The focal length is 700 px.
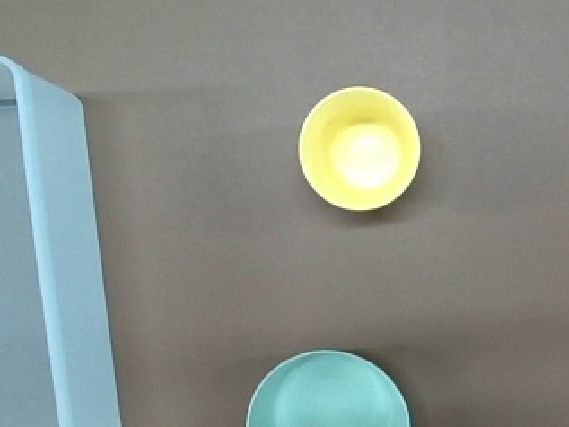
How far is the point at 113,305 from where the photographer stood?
1.850ft

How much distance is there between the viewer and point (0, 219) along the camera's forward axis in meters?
0.573

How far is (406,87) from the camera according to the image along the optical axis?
1.697 feet

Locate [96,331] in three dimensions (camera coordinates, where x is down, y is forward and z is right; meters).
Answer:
(0.089, 0.538, -0.138)

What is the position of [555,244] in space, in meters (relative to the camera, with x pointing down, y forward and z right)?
(0.023, 0.505, 0.205)

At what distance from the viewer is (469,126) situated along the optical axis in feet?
1.677

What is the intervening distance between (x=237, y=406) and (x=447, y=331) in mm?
178

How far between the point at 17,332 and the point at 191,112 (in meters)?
0.223

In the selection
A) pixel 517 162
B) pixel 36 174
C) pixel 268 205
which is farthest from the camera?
pixel 268 205

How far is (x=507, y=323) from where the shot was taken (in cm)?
51.5

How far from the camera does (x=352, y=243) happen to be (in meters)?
0.531

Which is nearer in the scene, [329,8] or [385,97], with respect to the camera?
[385,97]

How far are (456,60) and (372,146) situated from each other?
0.288 feet

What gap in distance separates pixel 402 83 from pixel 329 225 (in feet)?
0.388

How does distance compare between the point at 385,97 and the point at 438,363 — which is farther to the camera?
the point at 438,363

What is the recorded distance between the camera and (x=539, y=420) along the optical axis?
515 millimetres

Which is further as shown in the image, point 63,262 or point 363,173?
point 363,173

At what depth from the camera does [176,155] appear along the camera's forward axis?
0.548 meters

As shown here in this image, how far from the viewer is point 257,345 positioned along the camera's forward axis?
548mm

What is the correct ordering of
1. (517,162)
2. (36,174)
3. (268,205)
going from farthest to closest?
1. (268,205)
2. (517,162)
3. (36,174)

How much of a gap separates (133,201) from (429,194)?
0.225 metres

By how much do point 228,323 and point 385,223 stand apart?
145mm

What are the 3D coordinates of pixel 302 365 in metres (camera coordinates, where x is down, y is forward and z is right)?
(0.118, 0.539, 0.014)
